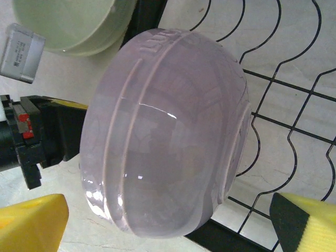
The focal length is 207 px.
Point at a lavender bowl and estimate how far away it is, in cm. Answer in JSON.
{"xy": [162, 131], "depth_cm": 9.4}
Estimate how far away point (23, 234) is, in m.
0.07
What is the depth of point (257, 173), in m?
0.23
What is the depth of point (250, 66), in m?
0.23
